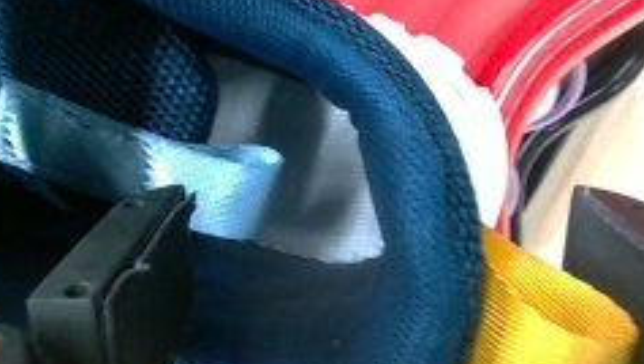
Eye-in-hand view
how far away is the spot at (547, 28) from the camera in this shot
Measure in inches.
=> 6.6 in
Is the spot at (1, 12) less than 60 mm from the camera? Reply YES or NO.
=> NO
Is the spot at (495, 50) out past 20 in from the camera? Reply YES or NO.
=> NO
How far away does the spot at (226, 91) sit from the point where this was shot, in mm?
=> 102 mm
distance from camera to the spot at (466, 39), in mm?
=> 173 mm
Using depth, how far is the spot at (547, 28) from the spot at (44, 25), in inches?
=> 5.2 in
